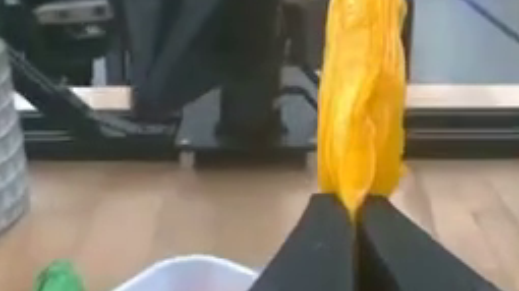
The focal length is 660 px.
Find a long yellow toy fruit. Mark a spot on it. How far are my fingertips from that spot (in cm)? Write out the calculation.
Where the fingertips would meet: pixel (346, 244), depth ~ 10.9 cm
Long yellow toy fruit: pixel (363, 68), depth ~ 11.6 cm
Forward = object depth - fingertip depth = 11.6 - 10.9 = 0.7 cm
Right of the fingertips ~ 0.4 cm
Down from the fingertips ~ -3.0 cm
Distance = sqrt(forward**2 + right**2 + down**2) = sqrt(0.7**2 + 0.4**2 + (-3.0)**2) = 3.1 cm
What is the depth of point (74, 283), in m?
0.383
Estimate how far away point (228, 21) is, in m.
0.281
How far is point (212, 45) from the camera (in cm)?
27.8
